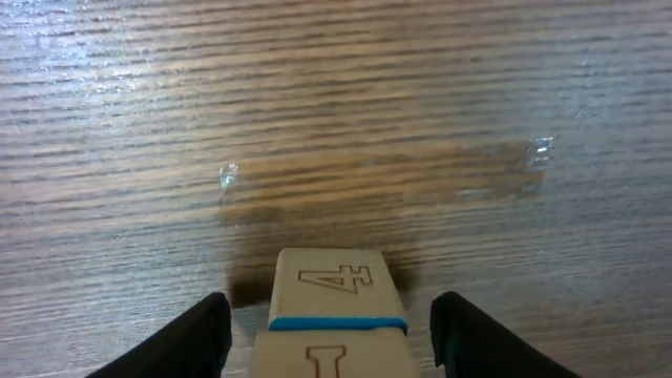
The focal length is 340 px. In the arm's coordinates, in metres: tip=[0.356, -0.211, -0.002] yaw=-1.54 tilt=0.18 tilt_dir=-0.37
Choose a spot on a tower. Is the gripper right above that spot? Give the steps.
Tower: pixel (336, 275)
Where the gripper would land: (332, 290)
Offset right in the picture: about 0.000 m
Offset up in the picture: about 0.013 m
Picture right, in the arm's axes = (cos(yaw), sin(yaw)) = (cos(-1.54), sin(-1.54)) = (0.031, -1.000)
Picture up, in the arm's axes = (-sin(yaw), cos(yaw)) = (1.000, 0.031)
Move = offset right * picture right + offset up * picture up = 0.000 * (0.031, -1.000) + 0.013 * (1.000, 0.031) = (0.013, 0.000) m
New position = tip + move = (0.356, -0.211) + (0.013, 0.000) = (0.369, -0.211) m
Distance to move = sqrt(0.013^2 + 0.000^2) = 0.013 m
Lined up (within 0.02 m)? 0.013 < 0.02, so yes
